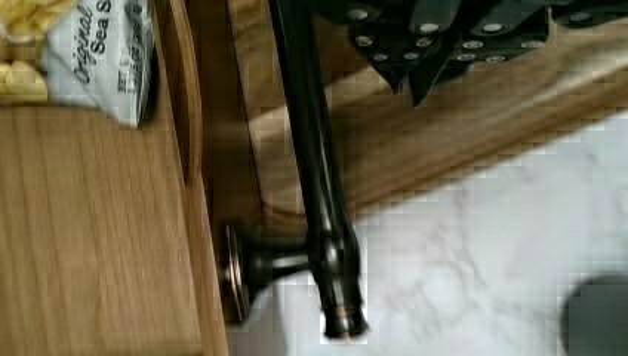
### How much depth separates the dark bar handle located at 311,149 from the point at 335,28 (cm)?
6.9 centimeters

